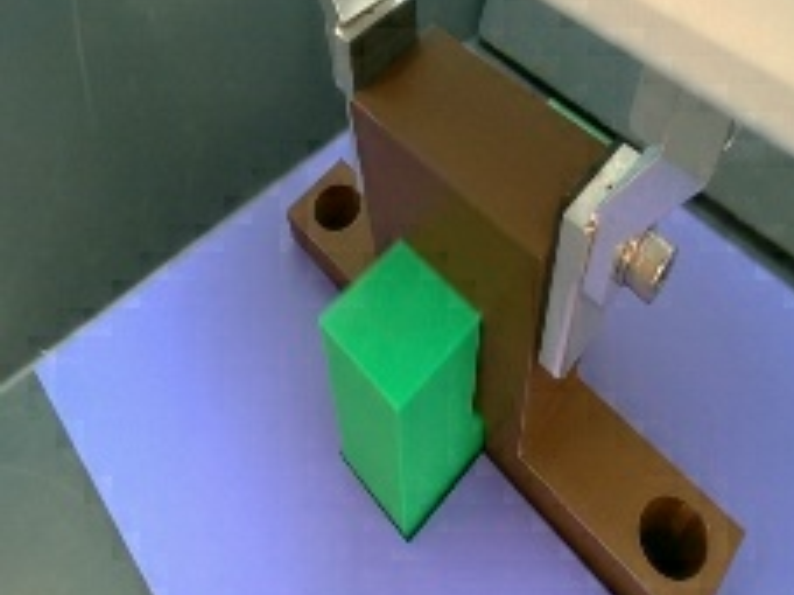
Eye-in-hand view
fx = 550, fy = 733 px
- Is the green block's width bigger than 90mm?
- Nope.
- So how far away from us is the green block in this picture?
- 137mm.
